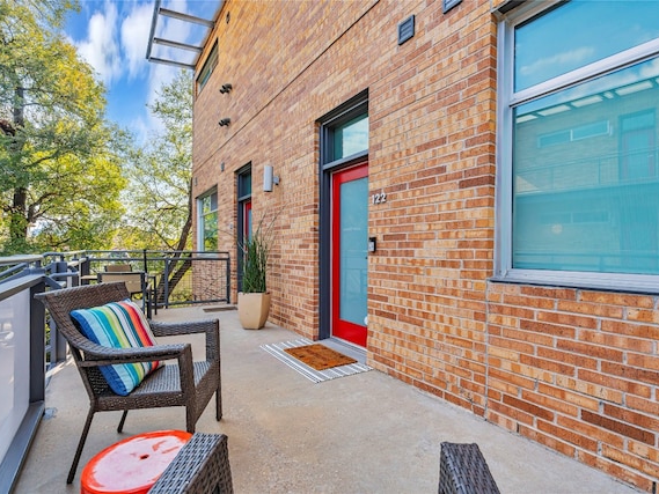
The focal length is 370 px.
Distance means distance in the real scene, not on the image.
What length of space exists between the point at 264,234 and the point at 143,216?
12.3 m

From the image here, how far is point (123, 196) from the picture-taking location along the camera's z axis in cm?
1531

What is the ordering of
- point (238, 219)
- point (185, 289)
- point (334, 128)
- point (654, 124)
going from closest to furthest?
point (654, 124) < point (334, 128) < point (238, 219) < point (185, 289)

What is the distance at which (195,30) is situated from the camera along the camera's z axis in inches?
339

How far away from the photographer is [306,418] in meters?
2.27

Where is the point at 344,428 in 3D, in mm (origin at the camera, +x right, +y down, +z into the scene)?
(89, 1040, 2133)

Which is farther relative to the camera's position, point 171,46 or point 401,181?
point 171,46

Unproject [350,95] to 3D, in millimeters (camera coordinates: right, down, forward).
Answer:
(201, -1433, 3523)

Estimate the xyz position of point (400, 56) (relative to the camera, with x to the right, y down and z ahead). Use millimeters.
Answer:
(556, -1496, 2905)

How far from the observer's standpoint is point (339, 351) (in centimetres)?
368

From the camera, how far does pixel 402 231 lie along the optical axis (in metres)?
2.89

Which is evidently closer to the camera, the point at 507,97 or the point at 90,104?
the point at 507,97

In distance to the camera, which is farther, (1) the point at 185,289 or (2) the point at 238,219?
(1) the point at 185,289

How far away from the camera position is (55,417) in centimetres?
234

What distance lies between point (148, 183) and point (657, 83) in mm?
16427

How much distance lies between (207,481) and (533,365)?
180 centimetres

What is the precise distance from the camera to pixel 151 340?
2087 mm

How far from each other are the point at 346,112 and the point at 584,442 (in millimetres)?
3236

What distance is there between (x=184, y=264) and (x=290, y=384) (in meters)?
10.7

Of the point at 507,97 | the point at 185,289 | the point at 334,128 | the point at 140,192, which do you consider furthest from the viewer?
the point at 140,192

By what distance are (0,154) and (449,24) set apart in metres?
12.4

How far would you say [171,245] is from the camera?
1625 centimetres

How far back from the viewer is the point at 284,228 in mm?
4776
